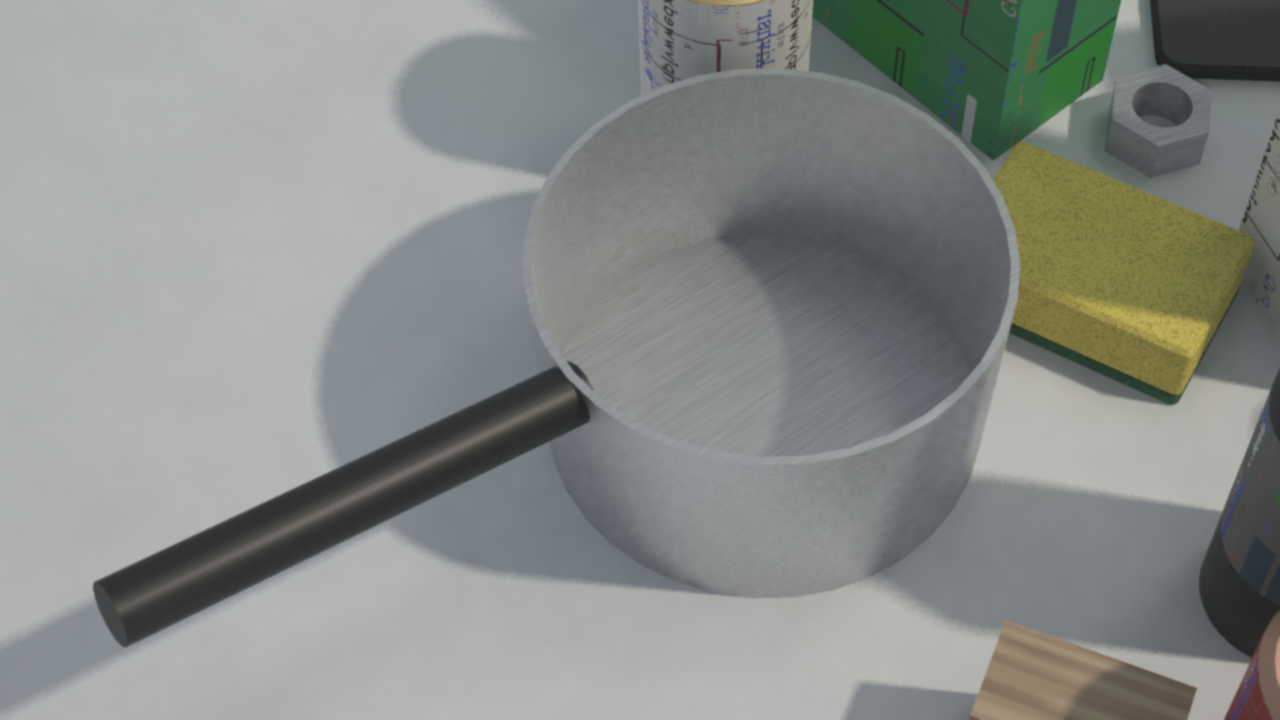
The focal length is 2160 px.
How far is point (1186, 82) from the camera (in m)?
0.879
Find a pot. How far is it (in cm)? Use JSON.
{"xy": [711, 332], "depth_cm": 83.4}
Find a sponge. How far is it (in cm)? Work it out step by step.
Pixel: (1117, 272)
Edges: (1064, 357), (1135, 188)
Size in the image = √((1135 − 1064)² + (357 − 188)²) = 183 px
Real size ≈ 7.1 cm
Distance from the camera = focal length × real size / size in the image = 2160 × 7.1 / 183 = 83.8 cm
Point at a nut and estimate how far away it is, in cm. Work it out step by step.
Pixel: (1164, 102)
Edges: (1153, 177), (1164, 65)
Size in the image = √((1164 − 1153)² + (177 − 65)²) = 113 px
Real size ≈ 4.8 cm
Distance from the camera = focal length × real size / size in the image = 2160 × 4.8 / 113 = 91.8 cm
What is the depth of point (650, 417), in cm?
81.3
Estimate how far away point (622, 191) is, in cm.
81.1
